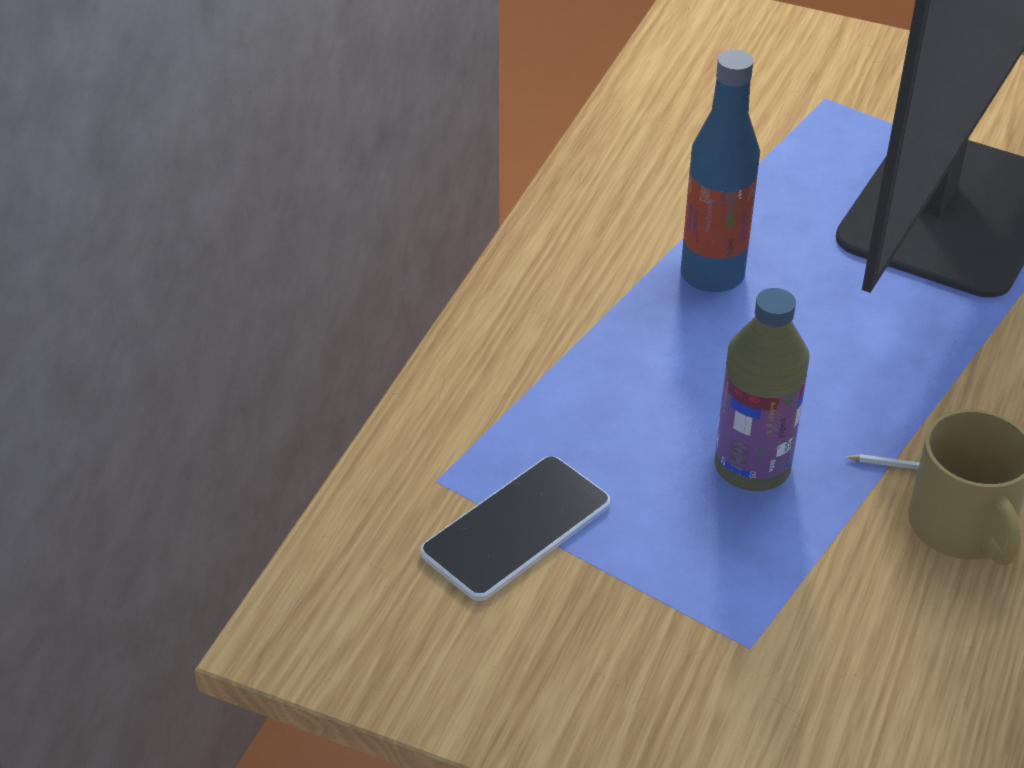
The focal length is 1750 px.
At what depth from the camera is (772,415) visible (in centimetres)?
136.3

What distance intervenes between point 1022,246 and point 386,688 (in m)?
0.758

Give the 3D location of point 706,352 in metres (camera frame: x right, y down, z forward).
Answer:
(0.172, -0.028, 1.543)

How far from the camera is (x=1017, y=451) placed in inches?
53.89

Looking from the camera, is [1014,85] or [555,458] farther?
[1014,85]

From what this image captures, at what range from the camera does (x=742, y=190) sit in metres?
1.526

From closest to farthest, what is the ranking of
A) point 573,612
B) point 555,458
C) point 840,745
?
1. point 840,745
2. point 573,612
3. point 555,458

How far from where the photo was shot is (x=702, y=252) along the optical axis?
157.5 centimetres

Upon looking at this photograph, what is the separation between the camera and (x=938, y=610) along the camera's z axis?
52.54 inches

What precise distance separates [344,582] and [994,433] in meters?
0.524

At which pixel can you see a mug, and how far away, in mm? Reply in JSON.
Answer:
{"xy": [965, 505], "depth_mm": 1332}

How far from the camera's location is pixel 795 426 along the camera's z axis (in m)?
1.390

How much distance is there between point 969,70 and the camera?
1492mm

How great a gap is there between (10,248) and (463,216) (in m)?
0.978

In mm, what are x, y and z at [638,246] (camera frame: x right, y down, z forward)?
(119, -130, 1650)

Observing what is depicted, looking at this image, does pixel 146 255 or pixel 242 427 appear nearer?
pixel 146 255

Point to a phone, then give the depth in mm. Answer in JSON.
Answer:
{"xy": [514, 528], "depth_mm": 1382}

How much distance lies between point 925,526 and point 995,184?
475 millimetres

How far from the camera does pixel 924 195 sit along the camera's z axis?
4.945 ft
